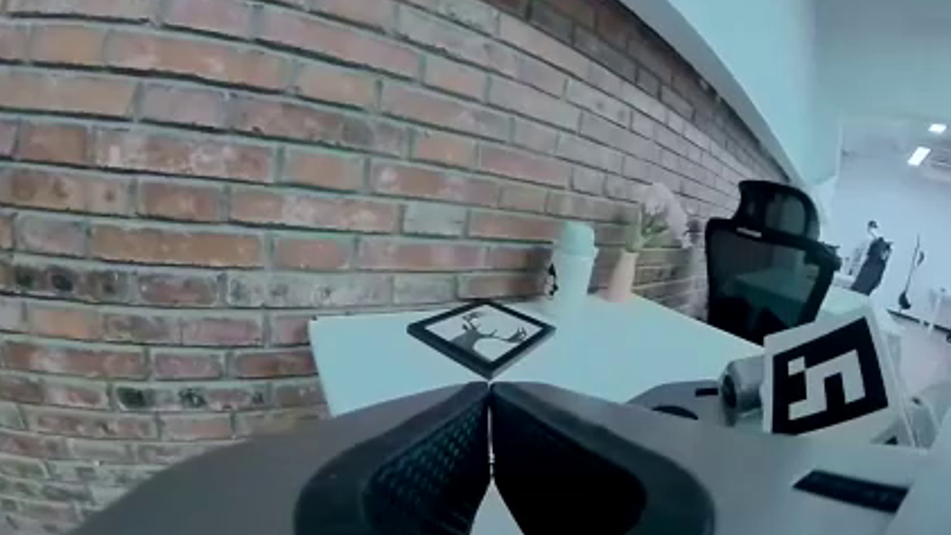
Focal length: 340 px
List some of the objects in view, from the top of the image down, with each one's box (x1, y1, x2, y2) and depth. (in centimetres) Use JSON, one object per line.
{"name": "black office chair", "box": [734, 181, 820, 239], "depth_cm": 79.9}
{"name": "black office chair", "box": [705, 217, 840, 343], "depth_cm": 90.9}
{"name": "white bottle", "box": [542, 221, 596, 316], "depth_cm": 62.2}
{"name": "flower vase", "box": [605, 251, 639, 302], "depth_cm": 77.5}

